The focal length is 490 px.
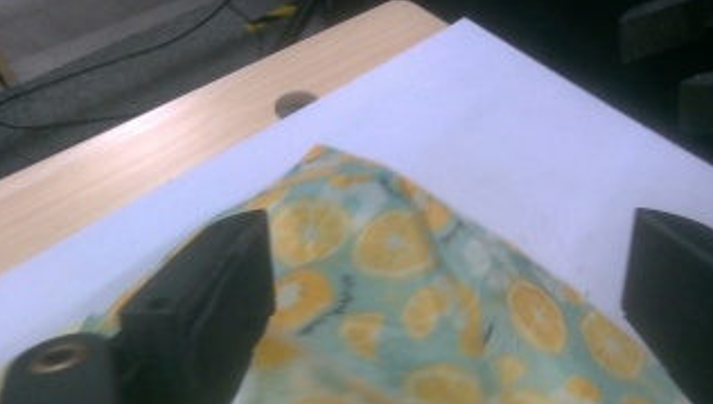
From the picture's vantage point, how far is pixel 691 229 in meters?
0.08

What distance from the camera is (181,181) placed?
41.4 cm

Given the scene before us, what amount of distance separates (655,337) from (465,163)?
0.37m

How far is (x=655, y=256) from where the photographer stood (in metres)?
0.09

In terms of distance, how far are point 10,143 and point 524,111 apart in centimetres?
129.8

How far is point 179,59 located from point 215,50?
0.376 feet

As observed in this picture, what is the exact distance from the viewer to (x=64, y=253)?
1.205ft

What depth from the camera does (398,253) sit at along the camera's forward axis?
0.28 meters

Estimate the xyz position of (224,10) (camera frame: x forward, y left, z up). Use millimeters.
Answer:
(1727, 446, 655)

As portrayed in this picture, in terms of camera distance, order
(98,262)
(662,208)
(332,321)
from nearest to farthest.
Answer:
(332,321), (98,262), (662,208)

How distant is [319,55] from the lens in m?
0.56

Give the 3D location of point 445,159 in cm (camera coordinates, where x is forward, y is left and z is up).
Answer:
(44.8, -8.3, 3.9)

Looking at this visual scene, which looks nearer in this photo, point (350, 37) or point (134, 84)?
point (350, 37)

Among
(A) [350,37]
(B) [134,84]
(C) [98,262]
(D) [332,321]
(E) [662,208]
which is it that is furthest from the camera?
(B) [134,84]

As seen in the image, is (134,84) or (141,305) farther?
(134,84)

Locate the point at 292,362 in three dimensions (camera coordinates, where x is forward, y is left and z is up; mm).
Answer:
(248, 32, -80)

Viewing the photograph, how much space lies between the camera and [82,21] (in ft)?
5.27

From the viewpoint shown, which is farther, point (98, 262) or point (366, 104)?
point (366, 104)

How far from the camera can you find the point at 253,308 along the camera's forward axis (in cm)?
8.8

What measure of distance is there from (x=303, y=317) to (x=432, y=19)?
48.6 centimetres

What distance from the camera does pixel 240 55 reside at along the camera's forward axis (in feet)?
5.24

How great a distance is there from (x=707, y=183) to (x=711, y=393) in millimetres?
487

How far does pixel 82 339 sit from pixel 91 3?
1913 millimetres
